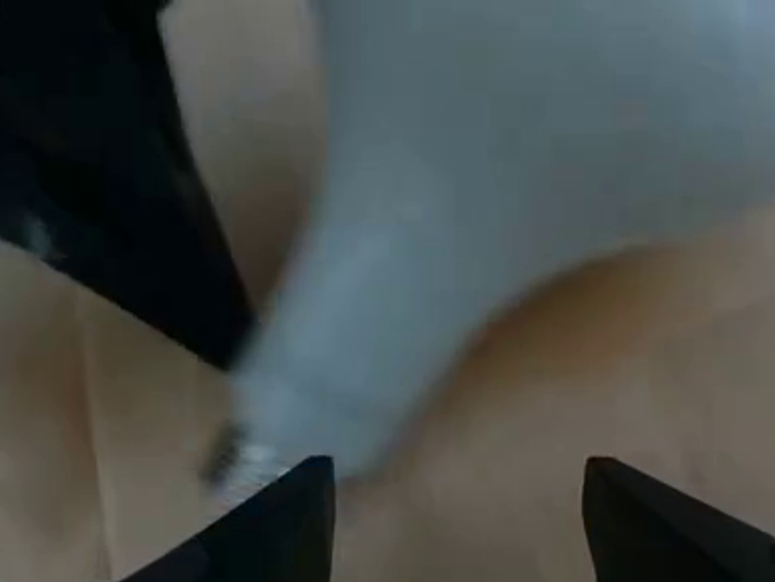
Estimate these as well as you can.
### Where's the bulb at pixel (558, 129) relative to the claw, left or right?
It's right for the bulb at pixel (558, 129).

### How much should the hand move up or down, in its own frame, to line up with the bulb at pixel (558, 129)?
Shift 5.4 cm up.

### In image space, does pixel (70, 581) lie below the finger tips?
Yes.

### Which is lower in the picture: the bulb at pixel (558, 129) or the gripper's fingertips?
The gripper's fingertips are lower in the picture.

